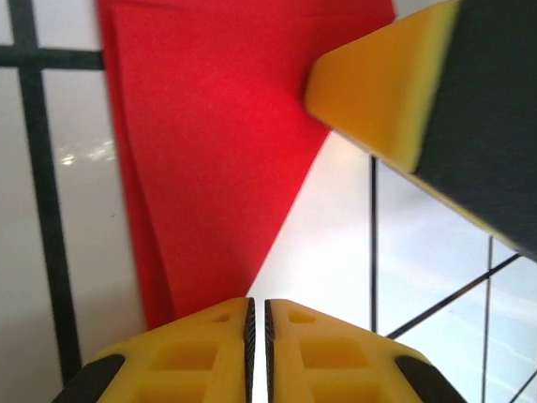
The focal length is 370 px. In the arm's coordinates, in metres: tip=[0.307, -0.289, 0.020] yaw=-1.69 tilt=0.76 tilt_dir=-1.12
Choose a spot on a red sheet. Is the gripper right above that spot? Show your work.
Red sheet: at (214, 37)
Spot straight below the gripper: (242, 305)
Error right in the image ~ -0.009 m
Error up in the image ~ 0.068 m
Image right, in the arm's axes = (cos(yaw), sin(yaw)) = (cos(-1.69), sin(-1.69)) = (-0.119, -0.993)
Image up, in the arm's axes = (-sin(yaw), cos(yaw)) = (0.993, -0.119)
Move = error right * image right + error up * image up = -0.009 * (-0.119, -0.993) + 0.068 * (0.993, -0.119) = (0.069, 0.001) m
New position = tip + move = (0.307, -0.289) + (0.069, 0.001) = (0.376, -0.288) m
Length of the move = sqrt(0.069**2 + 0.001**2) = 0.069 m
Lined up (within 0.02 m)? 0.069 >= 0.02, so no
